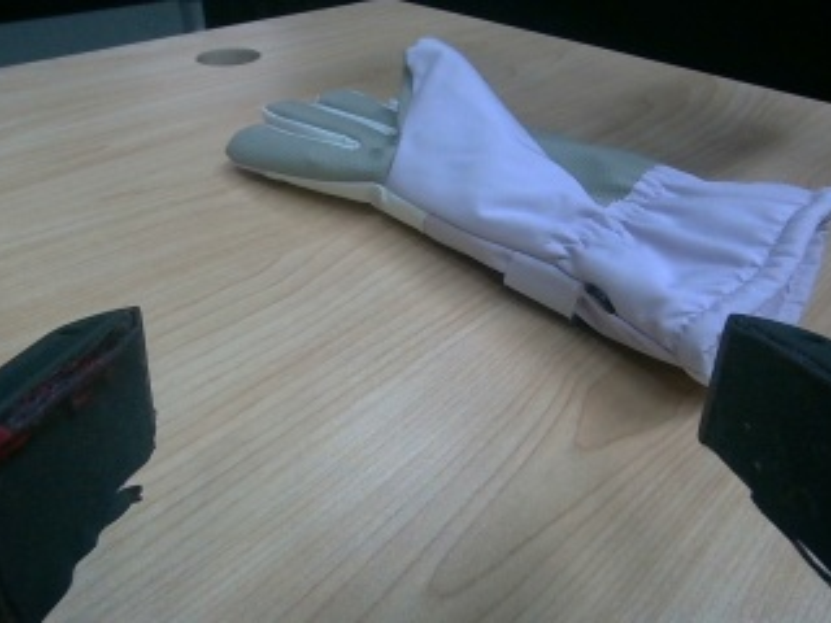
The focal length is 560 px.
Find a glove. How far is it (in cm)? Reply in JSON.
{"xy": [650, 250], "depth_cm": 17.8}
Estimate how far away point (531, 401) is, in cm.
16.9
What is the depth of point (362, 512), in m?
0.138
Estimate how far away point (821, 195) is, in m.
0.177
